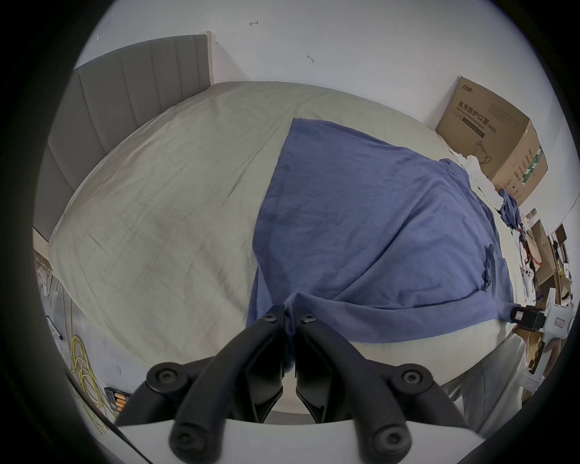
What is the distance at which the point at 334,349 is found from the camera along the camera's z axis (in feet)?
0.199

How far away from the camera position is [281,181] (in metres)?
0.240

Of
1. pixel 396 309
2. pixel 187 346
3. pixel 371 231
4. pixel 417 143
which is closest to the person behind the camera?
pixel 187 346

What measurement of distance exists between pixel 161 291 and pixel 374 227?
0.269 meters

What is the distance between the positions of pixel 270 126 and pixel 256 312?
369 mm

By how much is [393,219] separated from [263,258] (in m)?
0.194

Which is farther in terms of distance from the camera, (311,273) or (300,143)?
(300,143)

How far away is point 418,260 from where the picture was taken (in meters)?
0.189

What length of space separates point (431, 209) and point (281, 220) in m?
0.285

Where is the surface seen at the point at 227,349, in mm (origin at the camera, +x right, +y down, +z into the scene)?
(-27, 50, 60)

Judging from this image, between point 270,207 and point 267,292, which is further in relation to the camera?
point 270,207

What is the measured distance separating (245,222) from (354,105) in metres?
0.708

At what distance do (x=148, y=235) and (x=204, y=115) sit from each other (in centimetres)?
39.5

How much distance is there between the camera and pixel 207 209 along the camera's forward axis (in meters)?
0.202

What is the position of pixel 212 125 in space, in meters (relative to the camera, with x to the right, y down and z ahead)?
(-0.188, -0.260, 0.335)

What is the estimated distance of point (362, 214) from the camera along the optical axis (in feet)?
0.730

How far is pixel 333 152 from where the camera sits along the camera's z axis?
300 mm

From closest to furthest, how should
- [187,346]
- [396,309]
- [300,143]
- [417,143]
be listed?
[187,346]
[396,309]
[300,143]
[417,143]

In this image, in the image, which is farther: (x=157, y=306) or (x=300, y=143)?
(x=300, y=143)

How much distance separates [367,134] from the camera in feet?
1.260

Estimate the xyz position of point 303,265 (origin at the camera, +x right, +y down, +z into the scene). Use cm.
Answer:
(1.4, 3.4, 17.4)

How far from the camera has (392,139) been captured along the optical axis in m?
0.402

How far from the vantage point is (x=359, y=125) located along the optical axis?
0.415 meters
